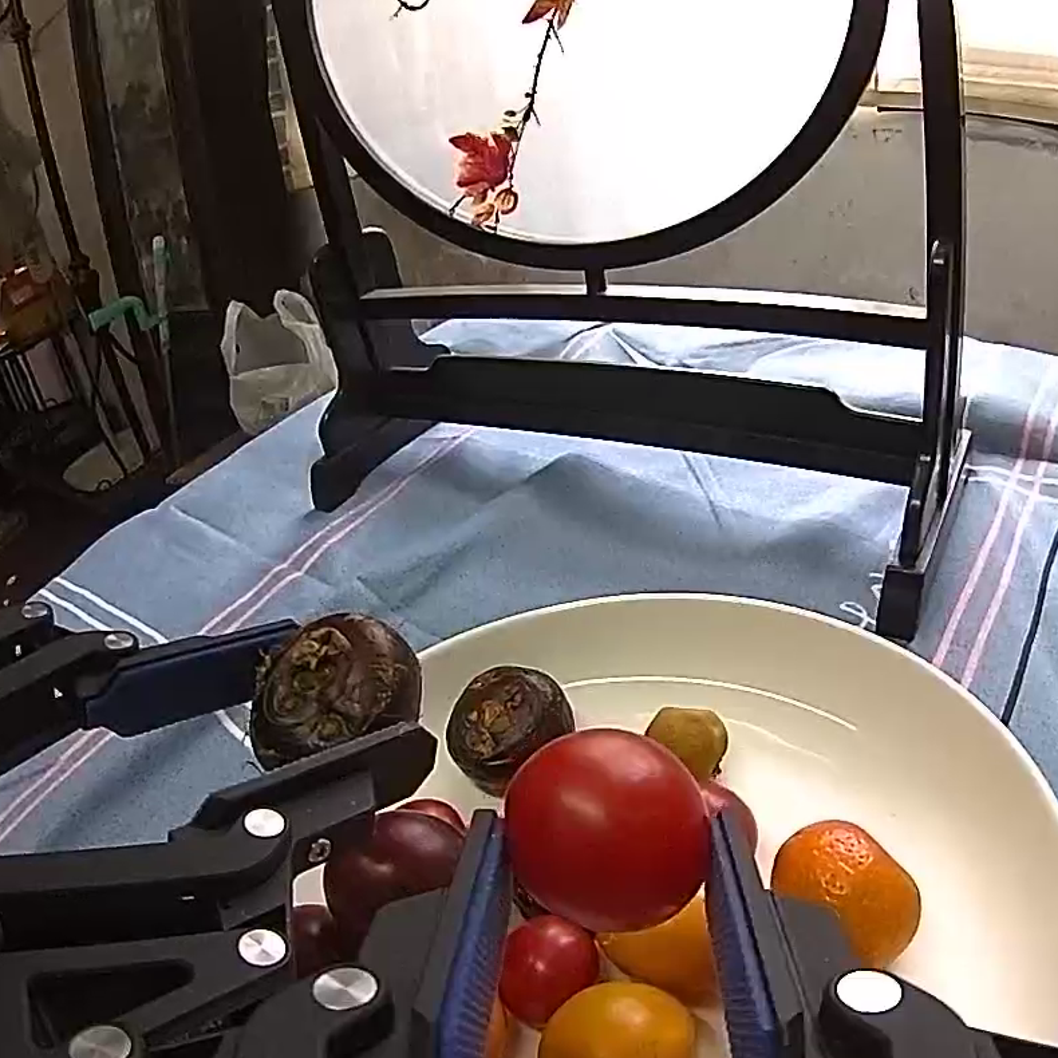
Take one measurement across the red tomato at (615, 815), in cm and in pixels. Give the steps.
Real size ≈ 2.9 cm
Edges: (565, 917), (654, 740)
Size in the image = √((654 - 565)² + (917 - 740)²) = 198 px
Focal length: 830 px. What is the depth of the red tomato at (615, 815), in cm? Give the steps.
Distance = focal length · real size / size in the image = 830 · 2.9 / 198 = 12.2 cm
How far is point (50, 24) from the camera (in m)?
1.230
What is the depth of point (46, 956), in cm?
9.0
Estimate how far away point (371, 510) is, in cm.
45.1
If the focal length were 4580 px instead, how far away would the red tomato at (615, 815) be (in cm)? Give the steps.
Distance = focal length · real size / size in the image = 4580 · 2.9 / 198 = 67.1 cm
